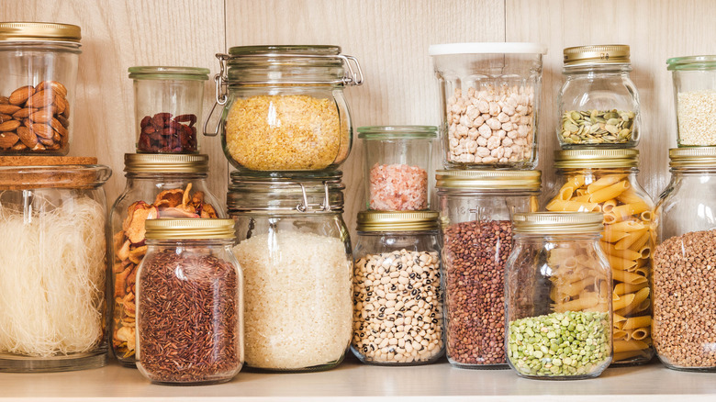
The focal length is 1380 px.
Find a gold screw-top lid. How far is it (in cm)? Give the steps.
Location: (488, 180)
Edges: (435, 177), (540, 180)
Span in the image = √((540 - 435)² + (180 - 177)²) = 105 px
Physical span ≈ 8.5 cm
Depth = focal length · physical span / span in the image = 1380 · 8.5 / 105 = 111.7 cm
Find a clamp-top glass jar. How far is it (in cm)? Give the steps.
Location: (293, 268)
Edges: (284, 174), (304, 369)
Span in the image = √((304 - 284)² + (369 - 174)²) = 196 px
Physical span ≈ 15.6 cm
Depth = focal length · physical span / span in the image = 1380 · 15.6 / 196 = 109.8 cm
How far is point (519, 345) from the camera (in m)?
1.061
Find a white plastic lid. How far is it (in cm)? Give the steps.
Location: (486, 48)
Edges: (428, 49), (546, 47)
Span in the image = √((546 - 428)² + (49 - 47)²) = 118 px
Physical span ≈ 9.7 cm
Depth = focal length · physical span / span in the image = 1380 · 9.7 / 118 = 113.4 cm
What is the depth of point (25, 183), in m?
1.108
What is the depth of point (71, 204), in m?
1.125
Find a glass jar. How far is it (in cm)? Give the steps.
Location: (618, 237)
Edges: (592, 150), (647, 362)
Span in the image = √((647 - 592)² + (362 - 150)²) = 219 px
Physical span ≈ 18.0 cm
Depth = focal length · physical span / span in the image = 1380 · 18.0 / 219 = 113.4 cm
